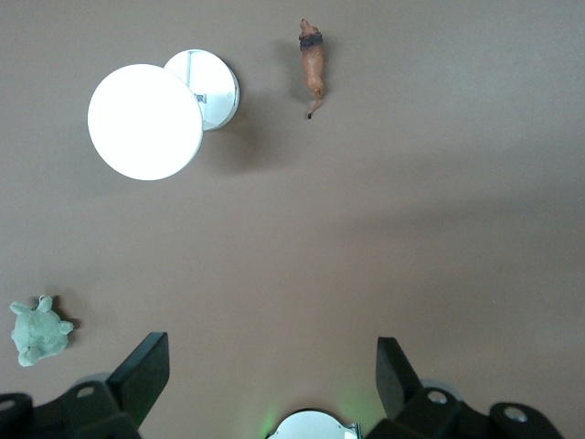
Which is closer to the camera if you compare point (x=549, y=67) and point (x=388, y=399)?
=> point (x=388, y=399)
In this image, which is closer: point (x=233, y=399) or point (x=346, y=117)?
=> point (x=346, y=117)
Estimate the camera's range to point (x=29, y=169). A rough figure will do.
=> 24 in
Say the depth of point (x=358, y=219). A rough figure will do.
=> 24 in
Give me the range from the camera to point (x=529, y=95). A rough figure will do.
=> 22 in
